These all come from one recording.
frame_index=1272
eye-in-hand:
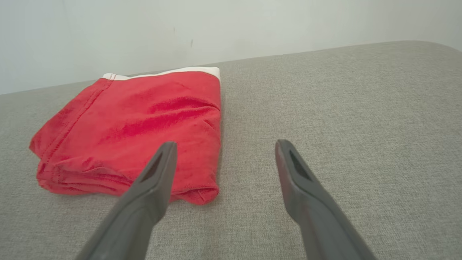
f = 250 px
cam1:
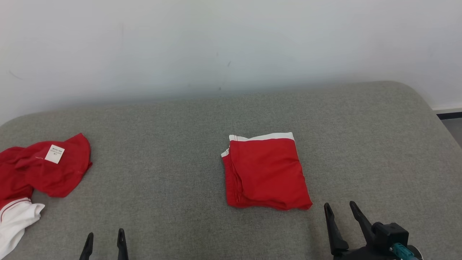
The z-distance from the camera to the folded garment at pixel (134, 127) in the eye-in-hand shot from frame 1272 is twenty-two centimetres.
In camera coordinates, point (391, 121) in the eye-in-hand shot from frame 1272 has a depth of twenty-four centimetres.
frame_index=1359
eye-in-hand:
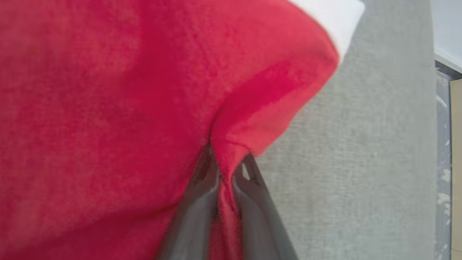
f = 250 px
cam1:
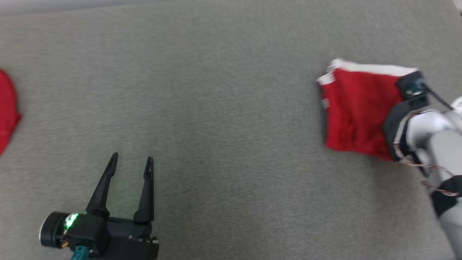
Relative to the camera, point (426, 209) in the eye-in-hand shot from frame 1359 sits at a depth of nineteen centimetres.
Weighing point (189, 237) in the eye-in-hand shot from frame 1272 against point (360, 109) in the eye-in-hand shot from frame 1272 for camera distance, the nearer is point (189, 237) in the eye-in-hand shot from frame 1272.
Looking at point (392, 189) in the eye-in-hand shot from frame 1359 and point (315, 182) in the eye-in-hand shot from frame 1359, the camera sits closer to point (315, 182) in the eye-in-hand shot from frame 1359.
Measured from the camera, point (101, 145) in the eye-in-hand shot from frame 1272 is twenty-one centimetres away.
